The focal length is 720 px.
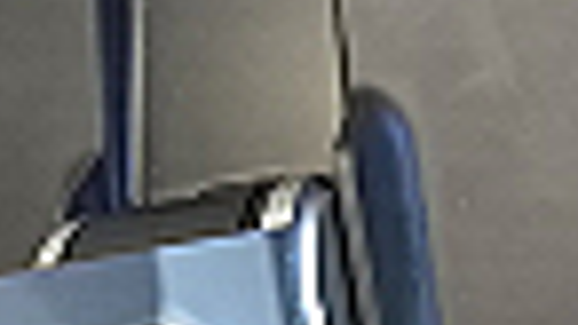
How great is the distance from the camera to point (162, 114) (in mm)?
551

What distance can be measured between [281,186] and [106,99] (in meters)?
0.220

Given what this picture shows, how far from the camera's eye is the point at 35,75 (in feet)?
1.869

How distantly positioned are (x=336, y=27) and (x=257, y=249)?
20.6cm

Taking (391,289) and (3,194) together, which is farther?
(3,194)

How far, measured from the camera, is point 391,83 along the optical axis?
0.428 metres

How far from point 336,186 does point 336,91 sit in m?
0.108

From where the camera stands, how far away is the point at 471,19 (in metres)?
0.414

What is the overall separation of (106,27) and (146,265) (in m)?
0.321

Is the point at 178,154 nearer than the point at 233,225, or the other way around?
the point at 233,225

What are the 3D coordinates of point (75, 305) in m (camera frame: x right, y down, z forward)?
(-0.072, 0.049, 0.244)

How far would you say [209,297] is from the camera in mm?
309

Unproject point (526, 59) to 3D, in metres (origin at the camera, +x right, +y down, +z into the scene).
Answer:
(0.133, -0.058, 0.398)

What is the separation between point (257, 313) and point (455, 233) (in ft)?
0.423

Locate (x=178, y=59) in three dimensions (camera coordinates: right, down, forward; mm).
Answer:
(-83, -78, 556)

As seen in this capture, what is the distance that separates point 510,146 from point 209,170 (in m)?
0.223

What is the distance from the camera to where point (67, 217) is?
53.0 cm

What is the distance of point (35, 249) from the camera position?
54.5 cm

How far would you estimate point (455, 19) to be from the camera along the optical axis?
418 millimetres

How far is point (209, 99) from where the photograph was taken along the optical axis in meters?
0.535
